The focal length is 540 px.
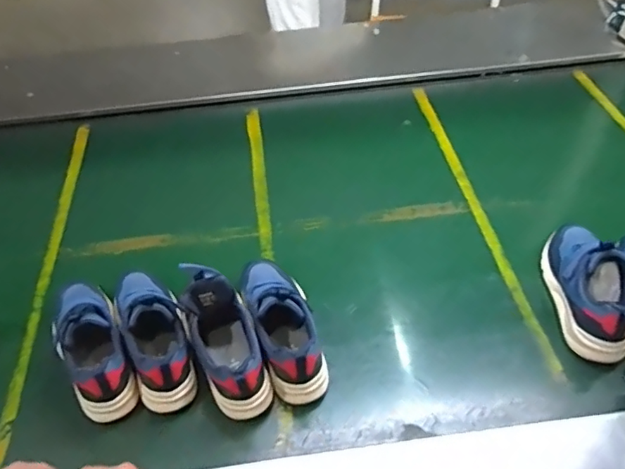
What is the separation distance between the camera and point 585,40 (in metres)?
1.268

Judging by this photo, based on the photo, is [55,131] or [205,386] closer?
[205,386]

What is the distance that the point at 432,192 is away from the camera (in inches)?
38.33

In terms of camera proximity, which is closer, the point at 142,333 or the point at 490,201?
the point at 142,333

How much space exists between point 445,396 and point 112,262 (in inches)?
20.73

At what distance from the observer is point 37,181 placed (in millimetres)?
958

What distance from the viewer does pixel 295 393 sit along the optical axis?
2.195ft

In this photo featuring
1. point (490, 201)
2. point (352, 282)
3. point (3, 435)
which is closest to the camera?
point (3, 435)

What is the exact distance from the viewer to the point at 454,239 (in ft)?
2.831

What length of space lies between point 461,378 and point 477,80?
709mm

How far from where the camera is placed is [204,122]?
1079mm

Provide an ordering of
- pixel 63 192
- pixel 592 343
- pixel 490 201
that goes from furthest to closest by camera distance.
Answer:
pixel 490 201 > pixel 63 192 > pixel 592 343

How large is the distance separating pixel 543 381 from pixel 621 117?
0.637 m

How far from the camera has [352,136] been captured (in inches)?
42.47

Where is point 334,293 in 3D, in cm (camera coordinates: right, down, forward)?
(3.2, 9.0, 83.5)

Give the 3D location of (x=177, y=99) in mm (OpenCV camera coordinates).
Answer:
(-282, -279, 1113)

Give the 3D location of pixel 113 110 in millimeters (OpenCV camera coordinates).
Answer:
(-406, -251, 1084)

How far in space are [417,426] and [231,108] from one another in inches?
28.60

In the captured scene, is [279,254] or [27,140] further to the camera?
[27,140]

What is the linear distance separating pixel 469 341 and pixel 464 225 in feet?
0.684

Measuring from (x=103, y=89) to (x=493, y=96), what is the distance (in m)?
0.808

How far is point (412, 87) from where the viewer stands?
1.174 metres

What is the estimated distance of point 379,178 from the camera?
1019 mm
